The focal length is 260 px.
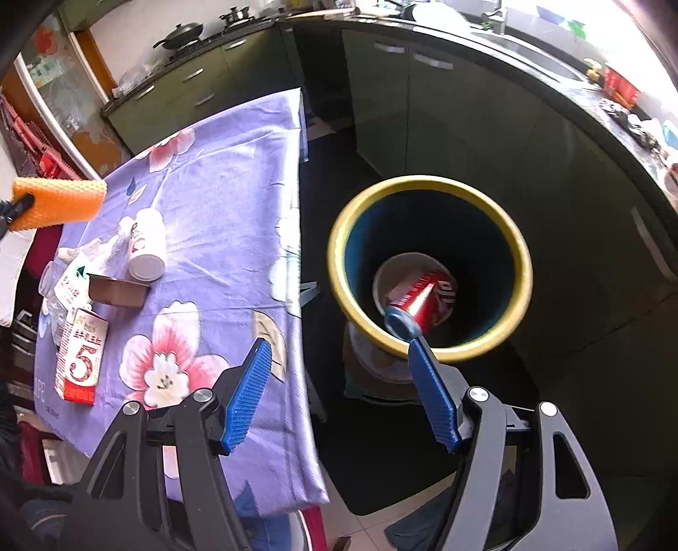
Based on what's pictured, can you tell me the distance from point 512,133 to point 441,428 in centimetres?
56.9

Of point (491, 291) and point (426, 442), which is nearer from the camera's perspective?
point (491, 291)

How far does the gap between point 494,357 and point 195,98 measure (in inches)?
85.37

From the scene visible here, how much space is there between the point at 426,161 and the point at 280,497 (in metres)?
0.884

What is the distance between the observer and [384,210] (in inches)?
13.18

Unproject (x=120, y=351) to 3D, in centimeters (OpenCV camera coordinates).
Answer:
(-24.8, 8.3, 21.6)

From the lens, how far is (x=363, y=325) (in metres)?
0.242

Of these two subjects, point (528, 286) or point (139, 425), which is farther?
point (528, 286)

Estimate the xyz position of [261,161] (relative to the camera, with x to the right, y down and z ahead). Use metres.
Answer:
(-0.097, -0.153, 0.304)

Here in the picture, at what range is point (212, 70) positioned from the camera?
1.146 meters

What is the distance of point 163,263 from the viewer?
0.239 metres

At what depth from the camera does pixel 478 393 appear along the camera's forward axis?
6.9 centimetres

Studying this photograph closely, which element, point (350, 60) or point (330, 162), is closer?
point (350, 60)

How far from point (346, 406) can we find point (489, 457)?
84.9 centimetres

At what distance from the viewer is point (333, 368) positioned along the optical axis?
0.867 meters

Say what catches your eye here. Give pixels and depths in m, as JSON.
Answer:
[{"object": "bin", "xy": [427, 262], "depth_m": 0.421}]

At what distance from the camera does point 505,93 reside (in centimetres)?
33.1

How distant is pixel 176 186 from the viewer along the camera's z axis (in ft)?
1.063
